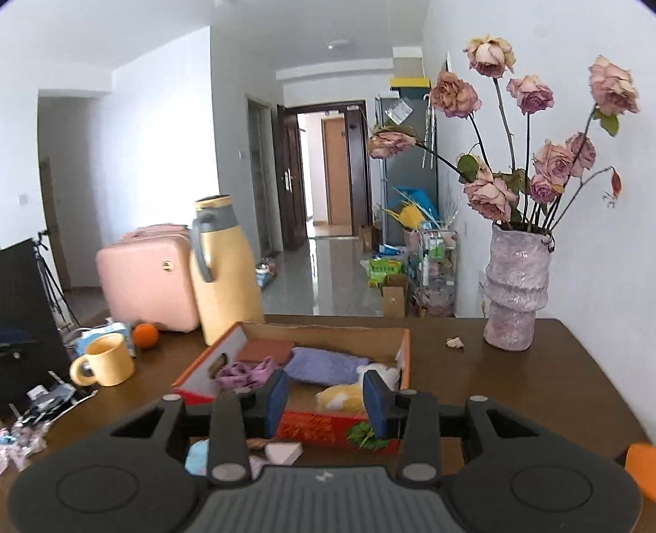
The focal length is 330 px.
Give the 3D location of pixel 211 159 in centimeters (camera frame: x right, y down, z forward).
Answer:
(-106.5, -100.5, 275.0)

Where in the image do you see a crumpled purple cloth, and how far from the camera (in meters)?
[245, 375], 0.494 meters

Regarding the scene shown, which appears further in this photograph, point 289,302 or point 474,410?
point 289,302

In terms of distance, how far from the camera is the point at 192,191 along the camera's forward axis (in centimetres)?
286.6

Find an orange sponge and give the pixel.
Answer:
(647, 470)

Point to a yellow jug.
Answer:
(227, 270)

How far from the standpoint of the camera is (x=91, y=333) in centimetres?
59.7

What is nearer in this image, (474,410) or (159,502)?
(159,502)

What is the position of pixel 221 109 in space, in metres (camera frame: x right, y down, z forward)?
(-1.020, -1.544, 2.776)

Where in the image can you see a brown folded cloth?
(267,350)

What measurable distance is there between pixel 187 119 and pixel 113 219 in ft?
4.895

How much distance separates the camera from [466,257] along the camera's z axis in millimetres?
1847

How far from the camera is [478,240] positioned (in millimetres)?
1600

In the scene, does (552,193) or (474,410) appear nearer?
(474,410)

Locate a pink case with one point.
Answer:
(147, 278)

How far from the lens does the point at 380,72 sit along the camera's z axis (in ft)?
13.400

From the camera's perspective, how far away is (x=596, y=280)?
1.692ft

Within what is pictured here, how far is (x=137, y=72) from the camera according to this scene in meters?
2.580

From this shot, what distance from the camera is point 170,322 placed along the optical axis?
713 millimetres

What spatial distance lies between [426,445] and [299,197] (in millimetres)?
4841

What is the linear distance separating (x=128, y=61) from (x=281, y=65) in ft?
6.917

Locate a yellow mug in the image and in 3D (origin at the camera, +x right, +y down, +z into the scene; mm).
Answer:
(107, 361), at (-435, 176, 511)

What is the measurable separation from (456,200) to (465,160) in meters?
1.829
